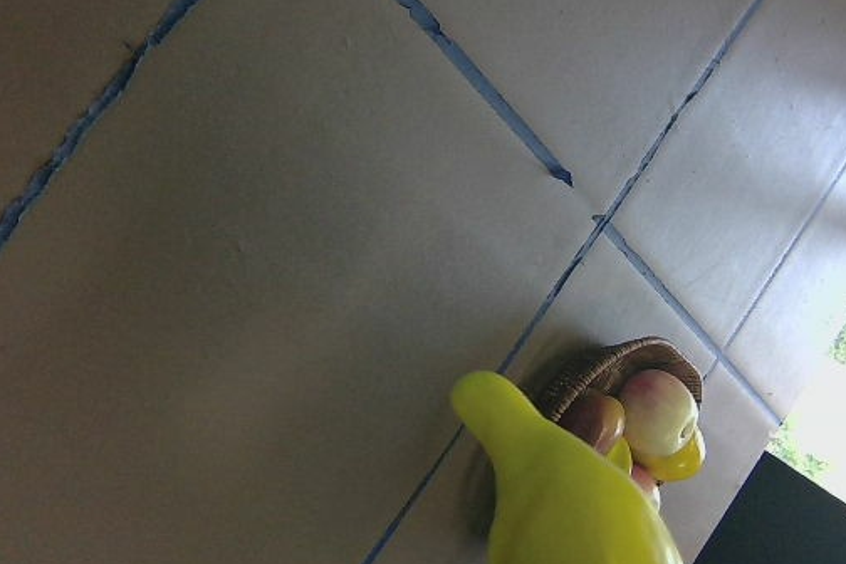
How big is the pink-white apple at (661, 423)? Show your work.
Actual span: about 8.3 cm
Opposite edges: (646, 369), (670, 453)
Span in the image = sqrt((670 - 646)^2 + (453 - 369)^2) = 87 px
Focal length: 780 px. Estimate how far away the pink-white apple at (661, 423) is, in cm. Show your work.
Depth = focal length * actual span / span in the image = 780 * 8.3 / 87 = 74.4 cm
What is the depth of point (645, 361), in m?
0.772
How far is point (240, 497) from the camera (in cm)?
49.8
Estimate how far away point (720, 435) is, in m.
1.100
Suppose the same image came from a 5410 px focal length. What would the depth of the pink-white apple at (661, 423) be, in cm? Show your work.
Depth = focal length * actual span / span in the image = 5410 * 8.3 / 87 = 516.1 cm
